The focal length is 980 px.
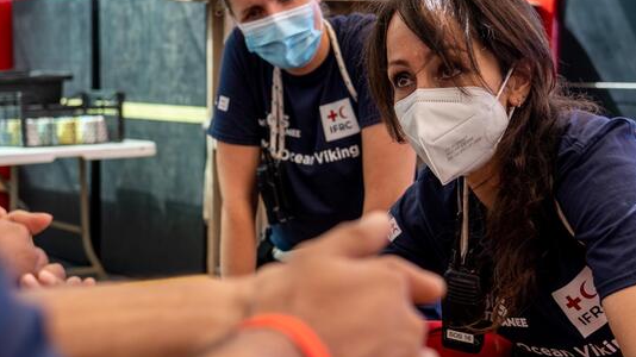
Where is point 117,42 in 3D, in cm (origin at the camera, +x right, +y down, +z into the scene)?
(-134, -91, 655)

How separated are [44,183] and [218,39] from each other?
2.99m

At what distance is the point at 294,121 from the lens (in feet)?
9.07

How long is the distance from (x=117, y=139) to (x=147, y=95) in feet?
2.50

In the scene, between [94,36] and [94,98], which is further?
[94,36]

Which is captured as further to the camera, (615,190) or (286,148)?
(286,148)

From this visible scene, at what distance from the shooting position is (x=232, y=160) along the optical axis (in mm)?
2872

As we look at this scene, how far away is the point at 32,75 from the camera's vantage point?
217 inches

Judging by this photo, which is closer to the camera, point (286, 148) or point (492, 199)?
point (492, 199)

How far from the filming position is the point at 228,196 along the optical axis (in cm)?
290

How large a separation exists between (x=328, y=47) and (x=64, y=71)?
4704 mm

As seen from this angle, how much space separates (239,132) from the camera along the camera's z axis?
9.28 ft

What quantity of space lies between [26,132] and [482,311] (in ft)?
12.9

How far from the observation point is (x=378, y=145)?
2.58 metres

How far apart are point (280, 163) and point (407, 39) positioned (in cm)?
109

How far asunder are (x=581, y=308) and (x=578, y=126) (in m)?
0.32

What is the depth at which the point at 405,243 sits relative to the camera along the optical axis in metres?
1.99

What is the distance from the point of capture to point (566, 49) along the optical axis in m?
4.68

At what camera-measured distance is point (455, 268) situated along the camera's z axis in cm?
183

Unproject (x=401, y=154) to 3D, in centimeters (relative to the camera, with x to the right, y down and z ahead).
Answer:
(22, -6, 257)

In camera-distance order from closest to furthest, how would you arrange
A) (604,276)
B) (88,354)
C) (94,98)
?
(88,354), (604,276), (94,98)

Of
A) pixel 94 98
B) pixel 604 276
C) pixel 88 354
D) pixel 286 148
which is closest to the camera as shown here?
pixel 88 354

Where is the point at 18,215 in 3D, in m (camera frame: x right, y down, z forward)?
(-0.45, 0.06, 1.46)
